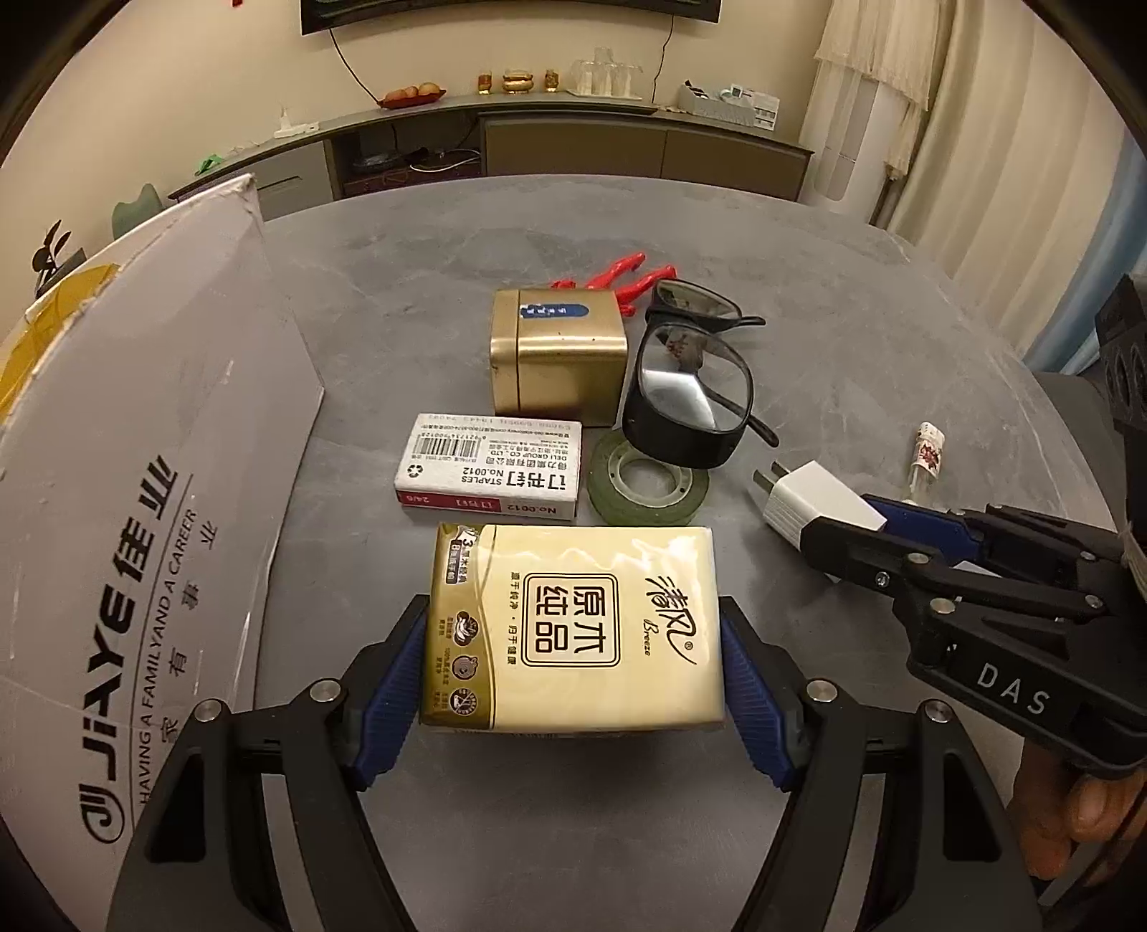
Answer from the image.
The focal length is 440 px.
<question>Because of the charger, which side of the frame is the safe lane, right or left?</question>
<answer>left</answer>
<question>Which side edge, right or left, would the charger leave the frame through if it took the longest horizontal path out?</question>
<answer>left</answer>
